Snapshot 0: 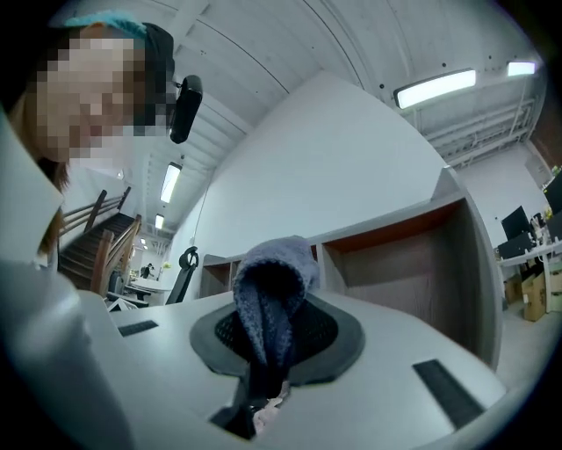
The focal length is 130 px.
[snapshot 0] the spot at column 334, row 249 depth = 0.265 m.
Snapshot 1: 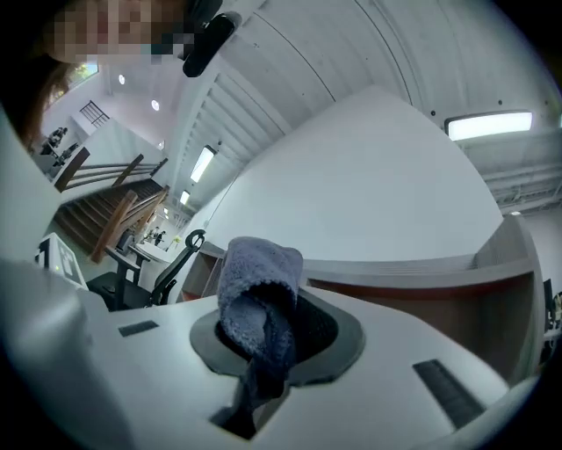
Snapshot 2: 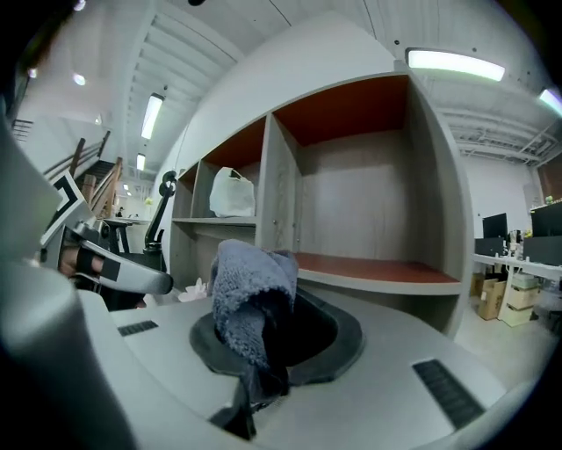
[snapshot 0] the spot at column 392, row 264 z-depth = 0.231 m.
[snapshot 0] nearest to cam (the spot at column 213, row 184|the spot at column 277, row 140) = The spot at column 277, row 140.
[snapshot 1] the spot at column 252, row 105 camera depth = 1.230 m.
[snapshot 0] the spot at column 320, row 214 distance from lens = 0.400 m.
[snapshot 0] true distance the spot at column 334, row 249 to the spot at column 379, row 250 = 0.113 m.
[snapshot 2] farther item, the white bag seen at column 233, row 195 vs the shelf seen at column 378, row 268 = The white bag.
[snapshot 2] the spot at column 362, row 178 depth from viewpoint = 0.234 m.
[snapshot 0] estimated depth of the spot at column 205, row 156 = 1.689 m.
